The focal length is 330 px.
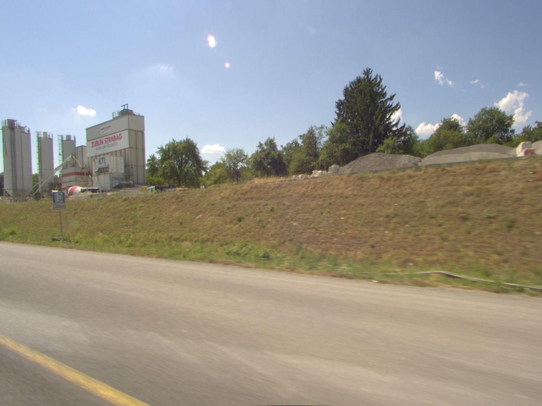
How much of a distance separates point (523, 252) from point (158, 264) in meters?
10.4

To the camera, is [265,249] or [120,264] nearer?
[120,264]

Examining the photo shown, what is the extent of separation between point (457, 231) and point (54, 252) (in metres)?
14.5

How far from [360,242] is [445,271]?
11.0ft

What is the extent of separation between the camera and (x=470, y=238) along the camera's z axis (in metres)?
9.88

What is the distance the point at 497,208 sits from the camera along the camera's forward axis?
35.1 feet

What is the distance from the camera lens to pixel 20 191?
236 feet

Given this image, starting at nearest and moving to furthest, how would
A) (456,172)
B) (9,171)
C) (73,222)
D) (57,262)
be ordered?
1. (57,262)
2. (456,172)
3. (73,222)
4. (9,171)

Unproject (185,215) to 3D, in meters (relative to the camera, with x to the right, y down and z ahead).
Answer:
(-4.68, 0.69, 18.63)

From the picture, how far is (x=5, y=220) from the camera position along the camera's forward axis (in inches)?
1225

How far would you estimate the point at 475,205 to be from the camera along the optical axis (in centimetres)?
1119

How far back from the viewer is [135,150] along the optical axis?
6144cm

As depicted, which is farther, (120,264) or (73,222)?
(73,222)

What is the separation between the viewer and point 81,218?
24.2 m

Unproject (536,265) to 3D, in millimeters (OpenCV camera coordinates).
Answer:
(6778, 1546, 8079)

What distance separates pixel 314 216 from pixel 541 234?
7749 mm

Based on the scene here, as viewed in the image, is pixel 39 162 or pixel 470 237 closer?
pixel 470 237

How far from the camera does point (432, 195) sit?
12567 mm

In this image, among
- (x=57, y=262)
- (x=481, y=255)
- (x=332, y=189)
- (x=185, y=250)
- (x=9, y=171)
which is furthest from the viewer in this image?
(x=9, y=171)

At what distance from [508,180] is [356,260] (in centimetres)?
657

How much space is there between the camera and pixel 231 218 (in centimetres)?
1655

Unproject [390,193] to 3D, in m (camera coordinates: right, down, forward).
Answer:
(5.04, -0.40, 13.73)

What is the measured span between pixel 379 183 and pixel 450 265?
244 inches
